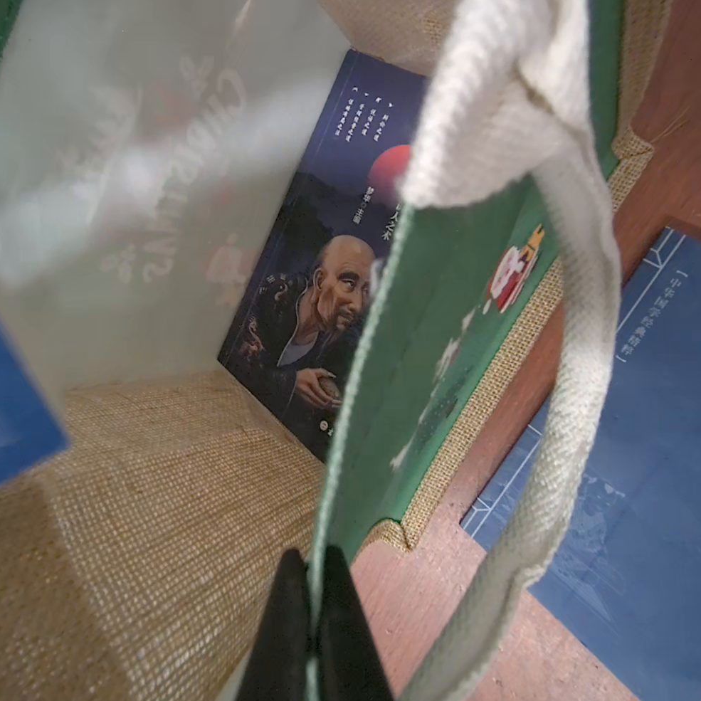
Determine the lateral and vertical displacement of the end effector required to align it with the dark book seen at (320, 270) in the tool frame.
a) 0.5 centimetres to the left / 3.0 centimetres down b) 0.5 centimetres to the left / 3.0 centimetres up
a
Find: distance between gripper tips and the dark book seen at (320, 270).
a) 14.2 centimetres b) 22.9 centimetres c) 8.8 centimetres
b
